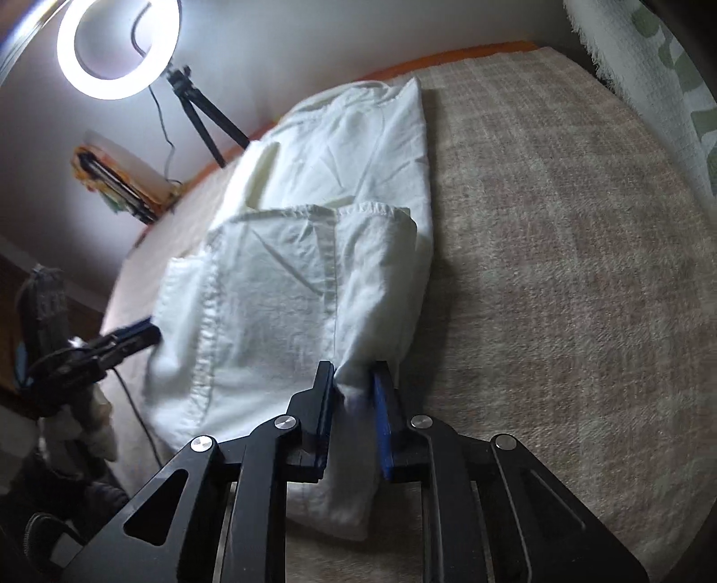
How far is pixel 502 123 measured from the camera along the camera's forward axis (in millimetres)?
160

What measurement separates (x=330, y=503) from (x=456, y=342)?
94mm

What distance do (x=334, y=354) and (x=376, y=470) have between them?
5.6cm

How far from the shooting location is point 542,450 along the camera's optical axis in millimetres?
82

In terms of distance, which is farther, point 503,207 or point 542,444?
point 503,207

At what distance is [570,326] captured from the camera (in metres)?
0.10

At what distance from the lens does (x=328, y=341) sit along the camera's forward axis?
0.13 m

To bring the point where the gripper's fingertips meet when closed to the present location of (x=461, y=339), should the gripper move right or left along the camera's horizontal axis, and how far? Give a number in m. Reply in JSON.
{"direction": "right", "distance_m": 0.049}

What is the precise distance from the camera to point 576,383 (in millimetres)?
85

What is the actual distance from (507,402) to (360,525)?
86 mm

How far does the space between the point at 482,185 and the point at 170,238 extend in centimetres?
48.4

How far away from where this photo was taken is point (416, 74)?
0.25 m

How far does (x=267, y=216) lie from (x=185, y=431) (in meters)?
0.16

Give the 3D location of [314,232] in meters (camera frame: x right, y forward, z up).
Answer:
(-0.021, 0.148, 0.036)

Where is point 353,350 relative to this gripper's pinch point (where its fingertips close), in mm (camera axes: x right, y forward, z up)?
(-1, -22, 16)

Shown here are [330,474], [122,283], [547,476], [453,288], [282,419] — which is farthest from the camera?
[122,283]

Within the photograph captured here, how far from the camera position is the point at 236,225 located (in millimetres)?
167

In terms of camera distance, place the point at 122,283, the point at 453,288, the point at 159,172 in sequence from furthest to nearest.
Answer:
1. the point at 122,283
2. the point at 159,172
3. the point at 453,288

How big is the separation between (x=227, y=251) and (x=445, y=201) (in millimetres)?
142

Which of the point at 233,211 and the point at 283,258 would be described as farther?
the point at 233,211

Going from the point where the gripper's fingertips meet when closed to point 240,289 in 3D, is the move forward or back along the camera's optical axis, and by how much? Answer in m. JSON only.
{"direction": "forward", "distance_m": 0.029}

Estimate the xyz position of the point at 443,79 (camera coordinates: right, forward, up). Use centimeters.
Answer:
(9.9, 22.1, 23.9)

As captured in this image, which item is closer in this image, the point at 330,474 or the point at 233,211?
the point at 330,474

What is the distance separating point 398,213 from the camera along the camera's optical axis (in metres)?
0.12

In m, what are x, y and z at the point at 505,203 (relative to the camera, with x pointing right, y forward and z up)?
(0.088, 0.136, 0.054)

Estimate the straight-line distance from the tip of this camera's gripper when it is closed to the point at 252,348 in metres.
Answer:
0.06

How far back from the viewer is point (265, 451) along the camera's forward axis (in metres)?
0.06
